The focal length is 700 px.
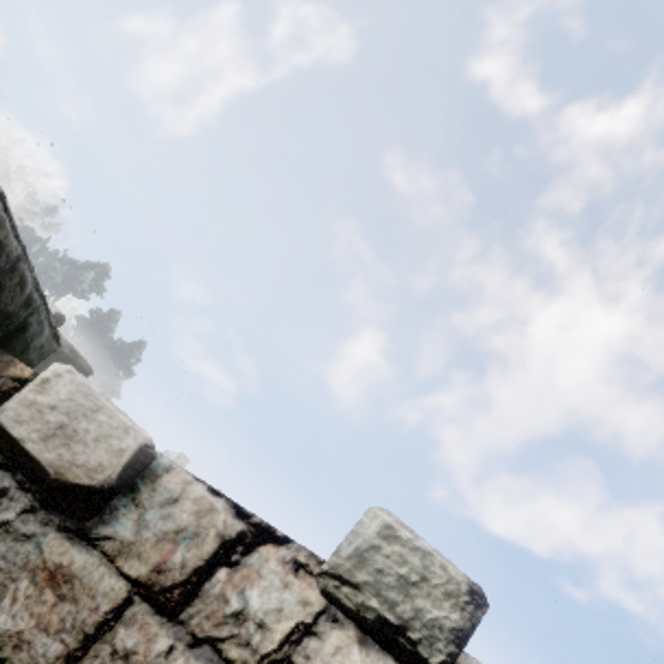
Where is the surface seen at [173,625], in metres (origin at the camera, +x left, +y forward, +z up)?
(0.59, 2.72, -1.14)

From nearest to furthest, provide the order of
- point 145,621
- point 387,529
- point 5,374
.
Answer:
point 145,621, point 387,529, point 5,374

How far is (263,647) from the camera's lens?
2.70 meters

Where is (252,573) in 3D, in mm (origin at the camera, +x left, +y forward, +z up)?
(305, 2849, -990)

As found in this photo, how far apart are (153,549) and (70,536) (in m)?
0.32

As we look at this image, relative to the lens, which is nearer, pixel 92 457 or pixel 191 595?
pixel 191 595

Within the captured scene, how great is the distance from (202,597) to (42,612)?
1.85 ft

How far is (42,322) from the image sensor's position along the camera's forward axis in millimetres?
4038

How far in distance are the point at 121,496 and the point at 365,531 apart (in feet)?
3.32

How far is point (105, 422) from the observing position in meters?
3.07

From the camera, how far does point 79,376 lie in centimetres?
320

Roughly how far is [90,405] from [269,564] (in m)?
1.01

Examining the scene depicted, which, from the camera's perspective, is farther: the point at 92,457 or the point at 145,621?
the point at 92,457

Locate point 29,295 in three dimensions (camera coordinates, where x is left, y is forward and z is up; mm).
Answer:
(1485, 3821, 159)

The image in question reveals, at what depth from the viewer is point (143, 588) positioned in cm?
278

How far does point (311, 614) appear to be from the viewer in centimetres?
278

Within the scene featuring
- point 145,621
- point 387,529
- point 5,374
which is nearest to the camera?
point 145,621

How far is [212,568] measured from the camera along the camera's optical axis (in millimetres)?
2846

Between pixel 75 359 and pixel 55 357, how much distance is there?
0.51 m

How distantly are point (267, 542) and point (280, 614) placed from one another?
0.98ft

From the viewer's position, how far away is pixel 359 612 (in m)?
2.75

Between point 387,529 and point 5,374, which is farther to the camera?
point 5,374

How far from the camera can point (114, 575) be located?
9.20 feet
